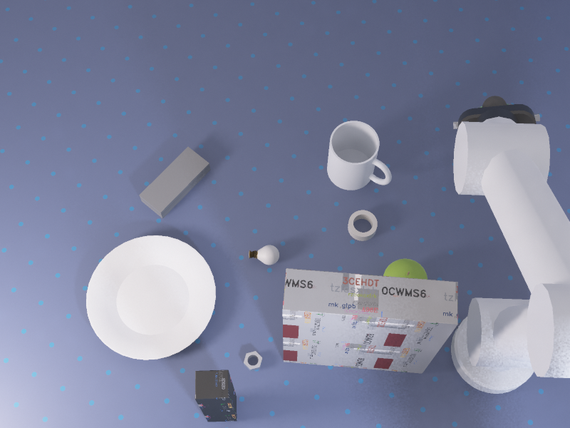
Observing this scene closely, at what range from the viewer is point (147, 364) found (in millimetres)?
1264

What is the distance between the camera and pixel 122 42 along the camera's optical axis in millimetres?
1494

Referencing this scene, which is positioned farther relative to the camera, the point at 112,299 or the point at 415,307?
the point at 112,299

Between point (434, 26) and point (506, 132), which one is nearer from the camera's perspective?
point (506, 132)

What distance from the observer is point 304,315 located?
3.335ft

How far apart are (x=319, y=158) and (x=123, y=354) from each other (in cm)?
46.1

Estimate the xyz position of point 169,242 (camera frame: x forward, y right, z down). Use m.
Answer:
(1.320, -0.187, 0.047)

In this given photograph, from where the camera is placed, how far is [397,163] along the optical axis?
1397 mm

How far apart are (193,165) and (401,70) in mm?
416

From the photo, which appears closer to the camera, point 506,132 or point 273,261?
point 506,132

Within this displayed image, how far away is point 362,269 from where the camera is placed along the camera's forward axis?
1323mm

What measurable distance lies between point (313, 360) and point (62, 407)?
387 millimetres

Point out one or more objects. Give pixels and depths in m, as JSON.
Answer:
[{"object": "bulb", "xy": [266, 255], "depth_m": 1.301}, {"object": "block", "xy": [174, 182], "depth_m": 1.356}]

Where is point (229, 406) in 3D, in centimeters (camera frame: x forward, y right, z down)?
(111.5, -7.5, 26.3)

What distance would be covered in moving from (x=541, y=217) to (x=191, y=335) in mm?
574

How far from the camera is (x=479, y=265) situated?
132.6 centimetres

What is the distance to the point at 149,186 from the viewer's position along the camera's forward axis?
1.353 metres

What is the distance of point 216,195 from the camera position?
4.510 ft
